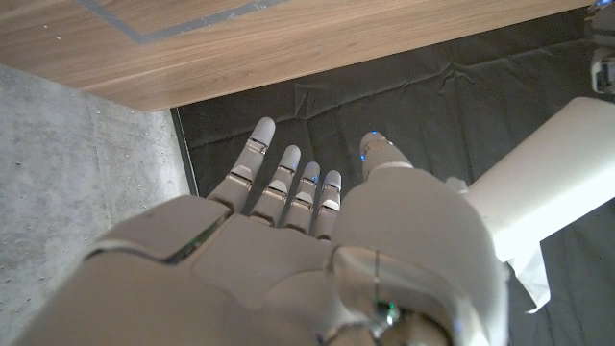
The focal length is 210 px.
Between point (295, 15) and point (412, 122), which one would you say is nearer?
point (295, 15)

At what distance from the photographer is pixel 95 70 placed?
1.331 ft

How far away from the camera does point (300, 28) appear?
399 millimetres

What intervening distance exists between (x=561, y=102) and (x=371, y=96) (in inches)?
17.37

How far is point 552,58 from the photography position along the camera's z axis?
1.672 feet

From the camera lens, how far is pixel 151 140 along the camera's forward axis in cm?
62.2

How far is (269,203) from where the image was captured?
122mm

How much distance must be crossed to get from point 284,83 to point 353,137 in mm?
243

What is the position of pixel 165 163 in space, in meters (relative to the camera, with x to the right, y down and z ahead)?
(-0.451, -0.048, 0.661)

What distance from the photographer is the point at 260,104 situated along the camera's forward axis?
623 millimetres

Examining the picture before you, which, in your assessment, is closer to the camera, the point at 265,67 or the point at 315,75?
the point at 265,67

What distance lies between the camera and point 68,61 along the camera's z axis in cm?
36.9

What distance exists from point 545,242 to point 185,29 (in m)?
0.880

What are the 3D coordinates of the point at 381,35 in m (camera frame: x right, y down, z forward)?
(0.153, -0.296, 0.469)

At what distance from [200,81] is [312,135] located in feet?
0.988

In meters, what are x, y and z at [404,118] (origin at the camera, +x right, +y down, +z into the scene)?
(0.244, -0.151, 0.562)

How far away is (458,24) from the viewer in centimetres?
48.3

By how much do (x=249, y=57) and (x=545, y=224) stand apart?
1.644 feet

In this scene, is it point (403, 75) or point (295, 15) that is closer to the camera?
point (295, 15)

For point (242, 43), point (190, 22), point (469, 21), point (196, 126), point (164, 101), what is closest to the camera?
point (190, 22)

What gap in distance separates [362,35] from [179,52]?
0.367 meters

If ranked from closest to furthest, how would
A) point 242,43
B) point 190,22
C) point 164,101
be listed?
point 190,22, point 242,43, point 164,101

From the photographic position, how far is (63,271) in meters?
0.384
